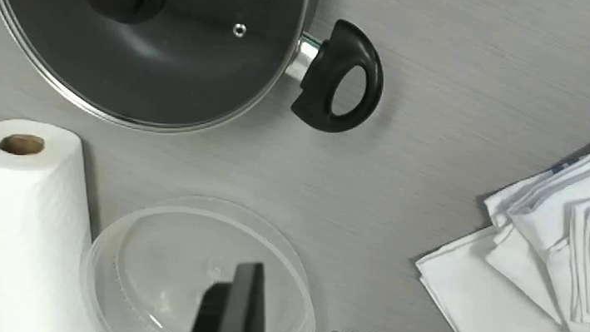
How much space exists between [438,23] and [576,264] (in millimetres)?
252

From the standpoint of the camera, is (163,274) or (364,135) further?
(163,274)

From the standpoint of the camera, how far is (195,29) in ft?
1.567

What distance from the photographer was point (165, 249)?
693mm

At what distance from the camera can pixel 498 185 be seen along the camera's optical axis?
56.8 centimetres

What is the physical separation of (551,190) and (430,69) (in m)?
0.155

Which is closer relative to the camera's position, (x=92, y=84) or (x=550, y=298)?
(x=92, y=84)

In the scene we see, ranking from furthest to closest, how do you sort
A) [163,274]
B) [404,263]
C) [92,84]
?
1. [163,274]
2. [404,263]
3. [92,84]

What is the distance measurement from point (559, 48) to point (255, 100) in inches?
10.00

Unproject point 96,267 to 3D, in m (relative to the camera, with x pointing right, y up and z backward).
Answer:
(-0.226, -0.117, -0.698)

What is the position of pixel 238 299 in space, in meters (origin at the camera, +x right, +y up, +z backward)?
(-0.013, -0.030, -0.134)

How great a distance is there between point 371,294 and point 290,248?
0.104m

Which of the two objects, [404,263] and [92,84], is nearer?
[92,84]

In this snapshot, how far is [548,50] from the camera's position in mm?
509

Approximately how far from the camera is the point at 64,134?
649mm

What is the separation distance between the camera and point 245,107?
1.599 feet

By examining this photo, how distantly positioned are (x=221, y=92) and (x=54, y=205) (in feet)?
0.799

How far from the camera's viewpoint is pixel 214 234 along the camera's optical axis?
26.10 inches

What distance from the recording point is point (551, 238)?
0.549 metres

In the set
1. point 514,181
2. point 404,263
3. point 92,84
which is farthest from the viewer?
point 404,263

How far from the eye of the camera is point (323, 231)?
635mm

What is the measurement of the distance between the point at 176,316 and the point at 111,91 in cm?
33.0

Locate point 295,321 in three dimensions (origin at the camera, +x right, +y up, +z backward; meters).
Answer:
(0.001, -0.176, -0.678)
